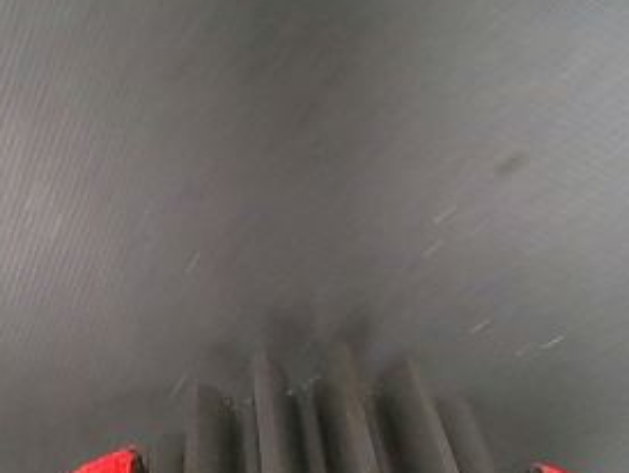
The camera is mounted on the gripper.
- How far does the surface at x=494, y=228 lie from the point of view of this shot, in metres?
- 0.123 m
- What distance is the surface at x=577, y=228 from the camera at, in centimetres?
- 12.6 cm
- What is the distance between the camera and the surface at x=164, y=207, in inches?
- 4.4 in
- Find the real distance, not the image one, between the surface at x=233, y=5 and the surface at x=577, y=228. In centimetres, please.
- 5.6 cm
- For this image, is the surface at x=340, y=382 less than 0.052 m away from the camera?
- nope
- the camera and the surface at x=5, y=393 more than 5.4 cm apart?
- yep
